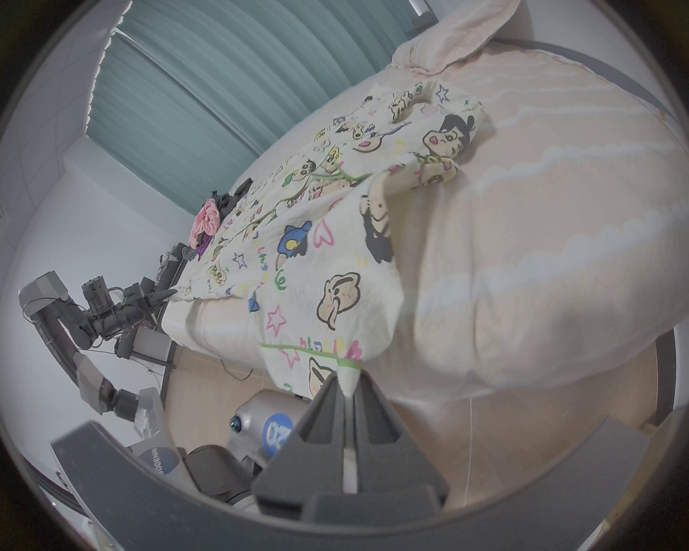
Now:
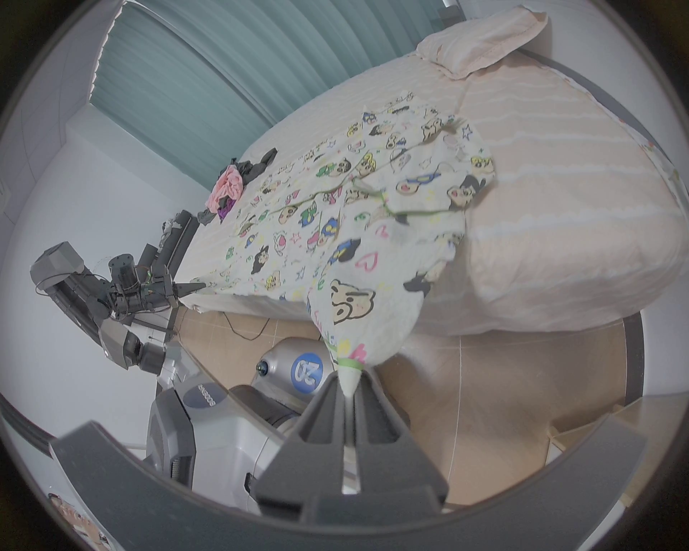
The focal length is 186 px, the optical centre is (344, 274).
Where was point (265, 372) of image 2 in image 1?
[239, 429]
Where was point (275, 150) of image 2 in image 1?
[250, 180]
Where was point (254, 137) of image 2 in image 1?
[243, 167]
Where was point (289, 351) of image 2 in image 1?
[263, 405]
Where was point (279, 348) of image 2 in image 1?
[254, 401]
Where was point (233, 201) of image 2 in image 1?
[209, 237]
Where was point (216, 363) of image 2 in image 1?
[211, 402]
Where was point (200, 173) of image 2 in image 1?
[194, 206]
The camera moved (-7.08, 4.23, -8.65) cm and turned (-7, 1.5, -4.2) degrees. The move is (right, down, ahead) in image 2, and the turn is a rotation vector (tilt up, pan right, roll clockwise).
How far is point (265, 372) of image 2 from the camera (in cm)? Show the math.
Match in image 1: (239, 429)
Lens distortion: too large to triangulate
Estimated depth ≈ 44.9 cm
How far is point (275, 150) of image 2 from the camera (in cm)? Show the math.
Match in image 1: (250, 180)
Lens distortion: too large to triangulate
Estimated depth ≈ 68.9 cm
